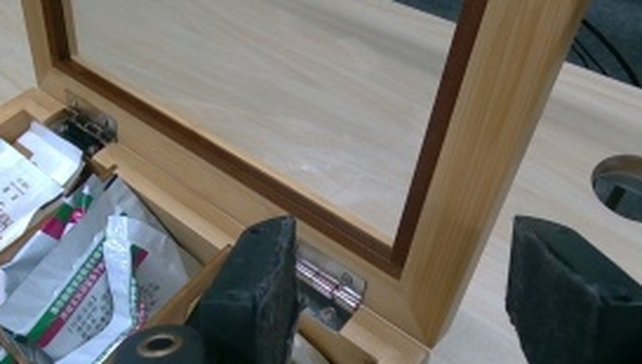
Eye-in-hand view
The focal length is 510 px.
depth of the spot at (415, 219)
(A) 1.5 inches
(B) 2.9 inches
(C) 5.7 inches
C
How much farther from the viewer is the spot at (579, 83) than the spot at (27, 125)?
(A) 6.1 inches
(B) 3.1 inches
B
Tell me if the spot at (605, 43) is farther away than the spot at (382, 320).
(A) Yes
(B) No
A
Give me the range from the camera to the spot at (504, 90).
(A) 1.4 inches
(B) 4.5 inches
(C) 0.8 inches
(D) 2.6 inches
B
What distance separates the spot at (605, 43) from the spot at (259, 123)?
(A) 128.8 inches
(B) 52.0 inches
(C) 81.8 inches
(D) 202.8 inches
B
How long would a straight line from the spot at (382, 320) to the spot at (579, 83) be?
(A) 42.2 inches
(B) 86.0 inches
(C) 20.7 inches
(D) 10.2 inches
D
